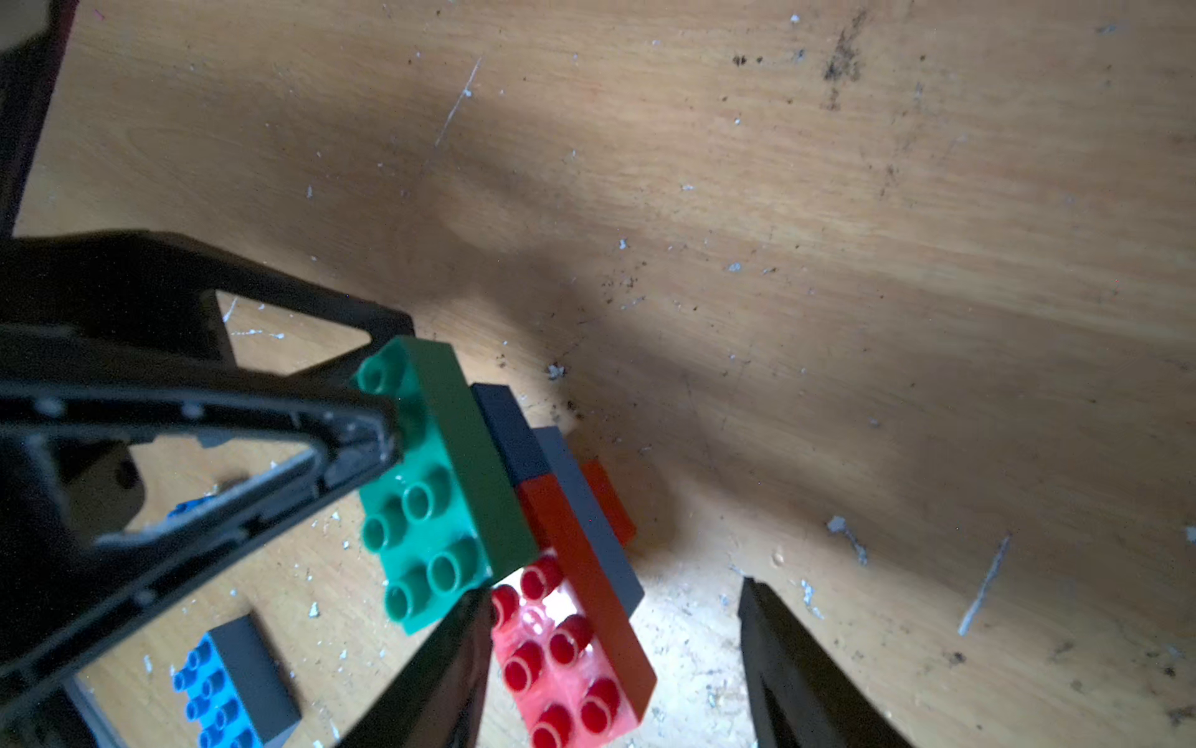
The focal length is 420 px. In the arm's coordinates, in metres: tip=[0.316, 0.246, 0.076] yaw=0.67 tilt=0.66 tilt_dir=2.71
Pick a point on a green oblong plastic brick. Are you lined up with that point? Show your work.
Green oblong plastic brick: pixel (446, 531)
Where the gripper would land if it went straight down: (665, 536)
Gap right in the image ≈ -0.039 m
Gap up in the image ≈ 0.015 m
Image right, in the arm's axes = (cos(yaw), sin(yaw)) = (cos(0.67), sin(0.67)) = (0.784, 0.621)
Image up, in the arm's axes = (-sin(yaw), cos(yaw)) = (-0.621, 0.784)
Move = gap right × image right + gap up × image up = -0.039 × (0.784, 0.621) + 0.015 × (-0.621, 0.784) = (-0.040, -0.012) m
Target = tip + move = (0.316, 0.246) + (-0.040, -0.012) = (0.276, 0.234) m
Distance to move = √((-0.040)² + (-0.012)²) = 0.042 m
Lined up (within 0.02 m)? 0.042 ≥ 0.02, so no
